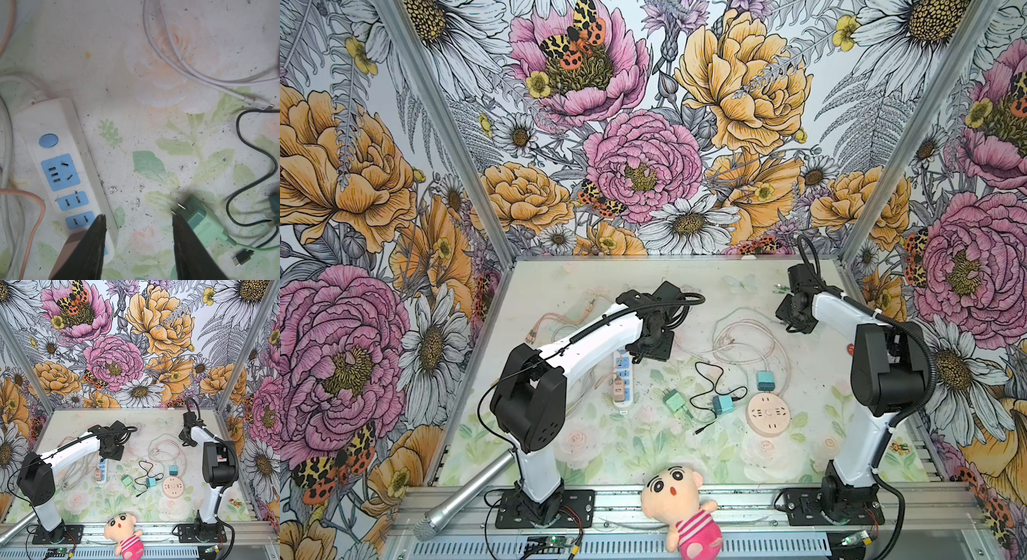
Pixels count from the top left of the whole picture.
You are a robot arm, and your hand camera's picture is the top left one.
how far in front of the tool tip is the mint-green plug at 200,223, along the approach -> 0.056 m
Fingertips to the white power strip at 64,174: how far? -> 0.108 m
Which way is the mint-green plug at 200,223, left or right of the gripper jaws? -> right
